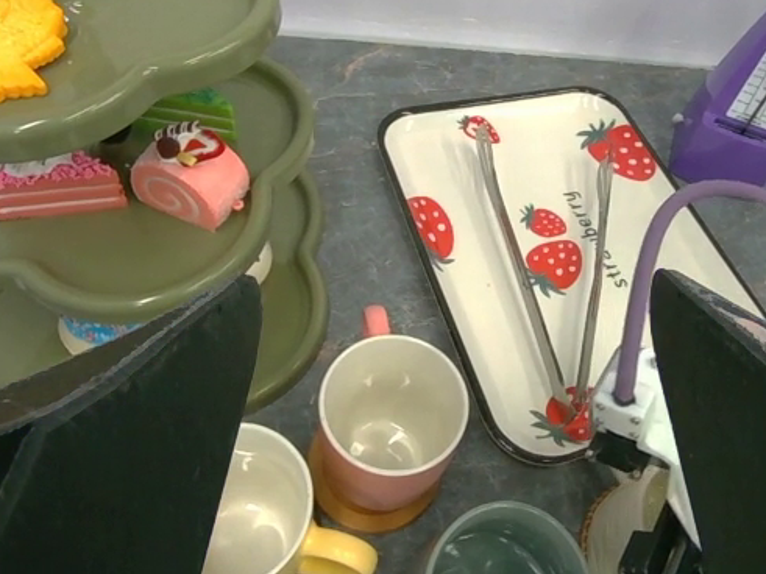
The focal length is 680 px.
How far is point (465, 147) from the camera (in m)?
0.647
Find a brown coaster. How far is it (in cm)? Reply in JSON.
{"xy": [384, 521], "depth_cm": 41.8}
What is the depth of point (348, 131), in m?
0.643
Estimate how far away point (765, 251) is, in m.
0.633
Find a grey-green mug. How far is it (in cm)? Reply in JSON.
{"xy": [503, 542], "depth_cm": 40.5}
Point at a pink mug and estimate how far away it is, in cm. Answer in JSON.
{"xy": [393, 396], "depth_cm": 43.0}
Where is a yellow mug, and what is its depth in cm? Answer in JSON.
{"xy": [269, 542], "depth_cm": 36.1}
